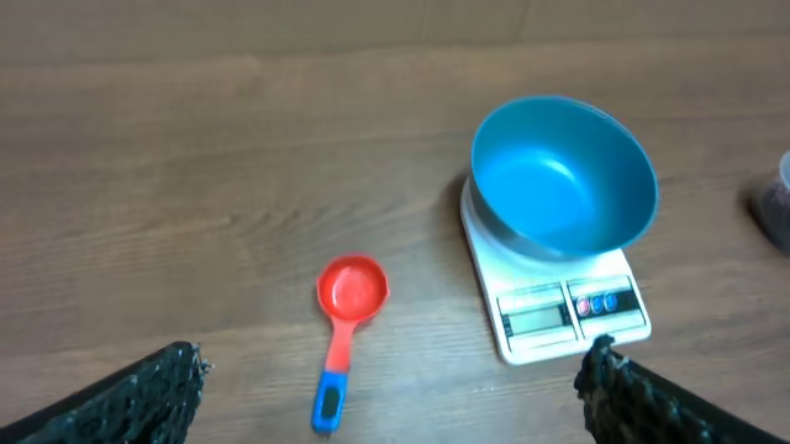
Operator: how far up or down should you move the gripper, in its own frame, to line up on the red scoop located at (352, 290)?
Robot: Down by 155 mm.
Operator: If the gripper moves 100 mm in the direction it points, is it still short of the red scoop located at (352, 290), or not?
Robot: Yes.
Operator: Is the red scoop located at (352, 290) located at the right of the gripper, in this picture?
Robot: No.
